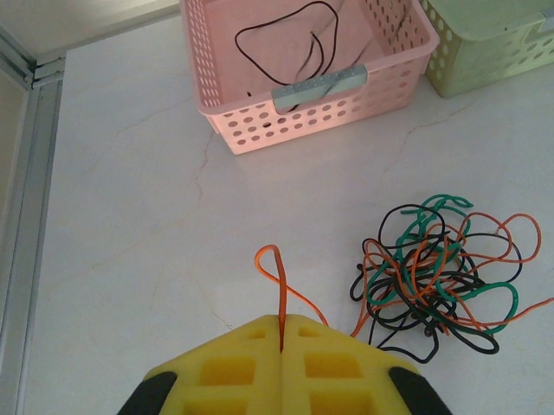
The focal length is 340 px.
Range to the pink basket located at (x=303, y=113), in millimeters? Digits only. 316
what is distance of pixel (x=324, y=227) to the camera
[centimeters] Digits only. 31.3
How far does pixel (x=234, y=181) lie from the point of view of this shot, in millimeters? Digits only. 351
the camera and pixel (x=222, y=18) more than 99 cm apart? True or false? False
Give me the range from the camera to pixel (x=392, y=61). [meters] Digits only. 0.272
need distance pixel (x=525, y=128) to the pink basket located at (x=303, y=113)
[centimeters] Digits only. 20.9
